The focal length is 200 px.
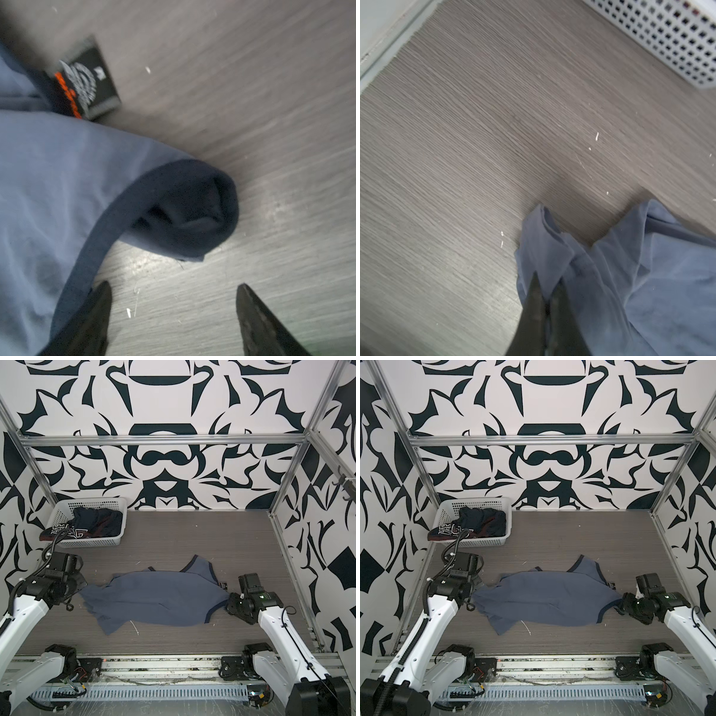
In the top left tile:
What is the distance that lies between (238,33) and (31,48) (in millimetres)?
130

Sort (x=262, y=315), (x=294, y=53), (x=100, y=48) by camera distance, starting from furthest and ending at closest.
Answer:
(x=100, y=48) > (x=294, y=53) > (x=262, y=315)

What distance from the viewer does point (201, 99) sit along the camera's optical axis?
4.53 inches

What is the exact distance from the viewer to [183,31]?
11.0 cm

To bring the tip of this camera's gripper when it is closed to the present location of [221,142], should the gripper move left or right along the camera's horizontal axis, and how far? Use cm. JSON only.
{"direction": "right", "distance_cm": 2.7}

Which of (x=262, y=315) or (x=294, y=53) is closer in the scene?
(x=262, y=315)

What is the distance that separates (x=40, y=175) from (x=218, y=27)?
0.447 feet

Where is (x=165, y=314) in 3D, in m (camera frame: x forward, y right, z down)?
(0.156, -0.010, 0.101)

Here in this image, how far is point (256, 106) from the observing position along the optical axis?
109 mm

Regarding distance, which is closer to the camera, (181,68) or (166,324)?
(181,68)

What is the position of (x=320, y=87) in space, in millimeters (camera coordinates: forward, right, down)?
(101, 71, -43)

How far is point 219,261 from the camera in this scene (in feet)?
0.44

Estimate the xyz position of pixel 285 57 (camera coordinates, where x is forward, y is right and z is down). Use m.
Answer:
(0.101, 0.055, -0.057)

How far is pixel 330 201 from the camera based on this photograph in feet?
0.36

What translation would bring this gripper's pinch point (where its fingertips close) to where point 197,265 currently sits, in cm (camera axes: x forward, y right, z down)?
(4.6, 1.5, 0.7)

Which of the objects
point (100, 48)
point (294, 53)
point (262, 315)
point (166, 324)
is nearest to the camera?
point (262, 315)

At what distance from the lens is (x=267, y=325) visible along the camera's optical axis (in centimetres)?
6.6

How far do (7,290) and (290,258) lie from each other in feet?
0.73

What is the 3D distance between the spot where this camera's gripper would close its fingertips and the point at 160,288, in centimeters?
6.6

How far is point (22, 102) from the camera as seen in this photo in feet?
0.44

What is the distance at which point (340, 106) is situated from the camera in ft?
0.33

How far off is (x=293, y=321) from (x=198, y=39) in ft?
0.57

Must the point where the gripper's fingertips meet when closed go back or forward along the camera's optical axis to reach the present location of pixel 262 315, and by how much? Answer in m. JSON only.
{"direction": "back", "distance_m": 0.024}

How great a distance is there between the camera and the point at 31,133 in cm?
12.9

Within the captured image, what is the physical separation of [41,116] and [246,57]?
0.419ft

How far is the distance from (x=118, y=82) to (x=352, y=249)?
6.51 inches

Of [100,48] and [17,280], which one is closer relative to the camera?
[100,48]
